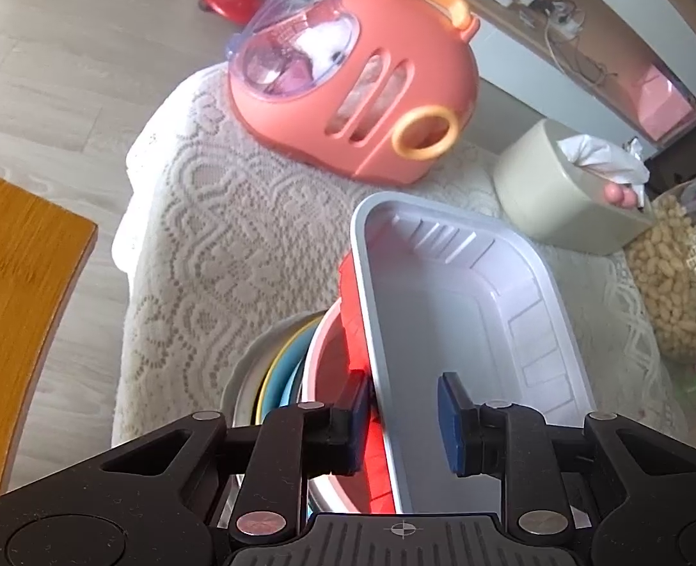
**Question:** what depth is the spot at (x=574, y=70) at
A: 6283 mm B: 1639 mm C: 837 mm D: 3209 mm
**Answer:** B

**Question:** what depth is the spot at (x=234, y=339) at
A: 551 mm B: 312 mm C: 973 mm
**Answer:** B

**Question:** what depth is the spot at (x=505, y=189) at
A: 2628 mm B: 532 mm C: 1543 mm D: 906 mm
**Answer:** B

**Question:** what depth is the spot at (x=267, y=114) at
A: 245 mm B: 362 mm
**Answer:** B

